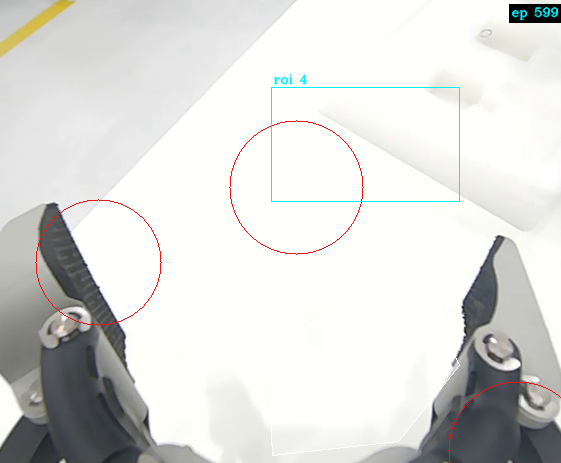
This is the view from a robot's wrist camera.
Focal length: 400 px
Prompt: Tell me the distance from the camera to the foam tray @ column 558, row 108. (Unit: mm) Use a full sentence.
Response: Seen from the camera, the foam tray @ column 558, row 108 lies at a depth of 291 millimeters.

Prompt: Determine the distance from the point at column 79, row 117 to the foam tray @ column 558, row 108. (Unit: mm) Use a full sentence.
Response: As the crow flies, the point at column 79, row 117 to the foam tray @ column 558, row 108 is 1352 millimeters.

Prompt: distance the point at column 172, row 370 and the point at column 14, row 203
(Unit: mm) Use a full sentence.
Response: Measured point to point, the point at column 172, row 370 and the point at column 14, row 203 are 1123 millimeters apart.

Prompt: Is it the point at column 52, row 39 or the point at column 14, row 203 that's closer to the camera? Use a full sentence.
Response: Weighing the point at column 52, row 39 against the point at column 14, row 203 for camera distance, the nearer is the point at column 14, row 203.

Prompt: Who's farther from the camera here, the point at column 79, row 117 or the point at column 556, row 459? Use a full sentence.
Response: When the point at column 79, row 117 and the point at column 556, row 459 are compared by camera distance, the farther is the point at column 79, row 117.

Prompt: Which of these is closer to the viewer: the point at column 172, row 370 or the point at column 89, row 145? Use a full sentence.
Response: Between the point at column 172, row 370 and the point at column 89, row 145, the one closer to the camera is the point at column 172, row 370.

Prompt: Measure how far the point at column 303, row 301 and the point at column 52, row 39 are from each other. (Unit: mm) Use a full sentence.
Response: The direct distance between the point at column 303, row 301 and the point at column 52, row 39 works out to 1796 millimeters.

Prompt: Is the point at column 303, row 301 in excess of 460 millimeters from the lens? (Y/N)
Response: N

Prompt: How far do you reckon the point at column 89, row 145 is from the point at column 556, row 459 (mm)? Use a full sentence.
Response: A string stretched from the point at column 89, row 145 to the point at column 556, row 459 would measure 1347 millimeters.

